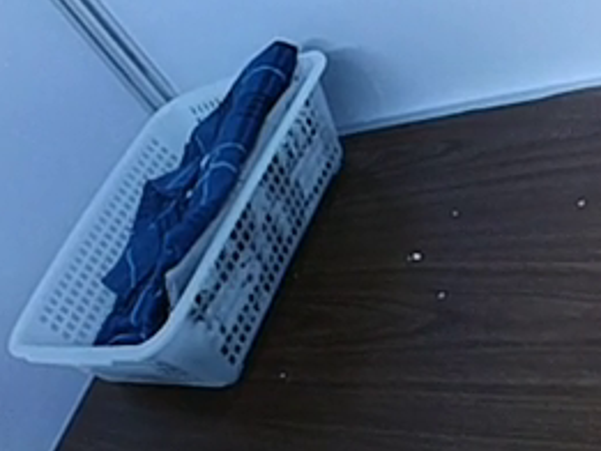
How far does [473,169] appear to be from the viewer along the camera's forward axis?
2.115 ft

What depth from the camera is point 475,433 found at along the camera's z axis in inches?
18.28

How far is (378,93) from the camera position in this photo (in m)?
0.788

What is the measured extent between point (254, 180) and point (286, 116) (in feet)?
0.246

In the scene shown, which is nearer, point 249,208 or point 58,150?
point 249,208

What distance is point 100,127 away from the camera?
0.913 meters

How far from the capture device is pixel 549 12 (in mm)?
619

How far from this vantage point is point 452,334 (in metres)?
0.534

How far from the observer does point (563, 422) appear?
43.0 centimetres

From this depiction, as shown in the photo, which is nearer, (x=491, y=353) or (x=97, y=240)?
(x=491, y=353)

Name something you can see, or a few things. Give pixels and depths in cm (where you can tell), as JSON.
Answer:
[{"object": "white basket", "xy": [254, 254], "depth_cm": 64.9}, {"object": "navy plaid shirt", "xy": [192, 196]}]

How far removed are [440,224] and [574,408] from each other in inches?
8.90

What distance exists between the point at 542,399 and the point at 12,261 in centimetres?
58.7

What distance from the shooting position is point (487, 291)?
54.2cm

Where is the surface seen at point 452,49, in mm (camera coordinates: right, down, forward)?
(137, -163, 699)

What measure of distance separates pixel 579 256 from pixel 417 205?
0.581ft

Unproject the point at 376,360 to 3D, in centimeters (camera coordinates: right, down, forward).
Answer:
(5.5, 9.8, 56.2)
